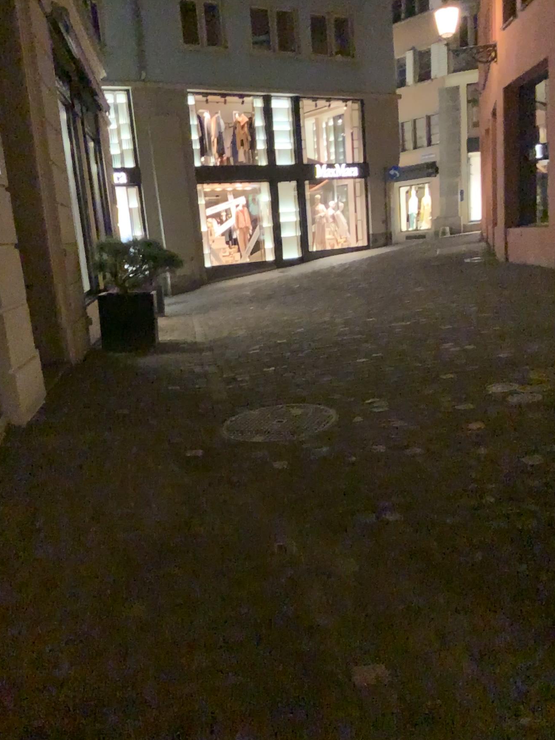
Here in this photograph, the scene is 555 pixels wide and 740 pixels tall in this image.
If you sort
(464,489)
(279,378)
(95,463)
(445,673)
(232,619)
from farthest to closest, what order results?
(279,378), (95,463), (464,489), (232,619), (445,673)

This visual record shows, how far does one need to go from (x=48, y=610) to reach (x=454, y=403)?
244 centimetres

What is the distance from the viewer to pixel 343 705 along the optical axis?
1.70m

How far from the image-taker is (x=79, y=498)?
2988 mm

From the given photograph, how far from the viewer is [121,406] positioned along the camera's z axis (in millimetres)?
4374

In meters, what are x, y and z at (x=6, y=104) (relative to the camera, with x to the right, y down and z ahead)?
(-1.69, -1.66, 4.23)

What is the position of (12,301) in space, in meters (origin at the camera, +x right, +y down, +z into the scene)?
(-1.62, -0.42, 4.15)

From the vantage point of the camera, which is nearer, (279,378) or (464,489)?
(464,489)

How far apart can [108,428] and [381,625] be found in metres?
2.39

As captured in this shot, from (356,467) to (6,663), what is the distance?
5.64 ft

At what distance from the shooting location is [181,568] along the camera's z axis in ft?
7.82

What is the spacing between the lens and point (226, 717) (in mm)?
1683

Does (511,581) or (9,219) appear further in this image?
(9,219)

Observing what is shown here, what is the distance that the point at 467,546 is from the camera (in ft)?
7.58

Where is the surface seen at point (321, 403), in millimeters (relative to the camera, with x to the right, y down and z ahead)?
(271, 208, 4175)

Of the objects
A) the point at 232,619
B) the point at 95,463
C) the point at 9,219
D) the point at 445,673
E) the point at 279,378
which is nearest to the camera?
the point at 445,673

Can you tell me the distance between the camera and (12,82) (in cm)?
433

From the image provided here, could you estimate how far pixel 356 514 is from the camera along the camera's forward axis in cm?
267

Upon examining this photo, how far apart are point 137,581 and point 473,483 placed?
141cm

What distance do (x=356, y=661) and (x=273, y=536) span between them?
0.77 meters

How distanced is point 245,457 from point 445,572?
4.73ft

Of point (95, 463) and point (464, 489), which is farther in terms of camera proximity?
point (95, 463)

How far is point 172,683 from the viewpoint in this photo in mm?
1814
